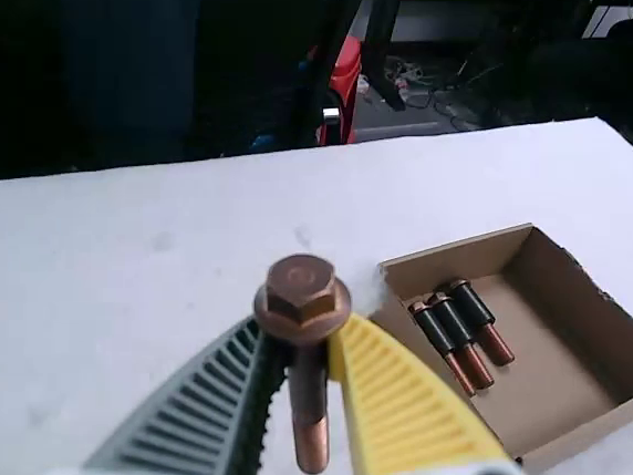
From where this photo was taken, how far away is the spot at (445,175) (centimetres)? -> 66.4 cm
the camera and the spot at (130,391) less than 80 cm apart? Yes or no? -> yes
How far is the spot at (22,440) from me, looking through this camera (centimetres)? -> 34.3 cm
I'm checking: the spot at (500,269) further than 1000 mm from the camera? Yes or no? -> no
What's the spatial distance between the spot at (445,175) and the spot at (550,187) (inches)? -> 5.8 in
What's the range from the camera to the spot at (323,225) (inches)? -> 22.0 in
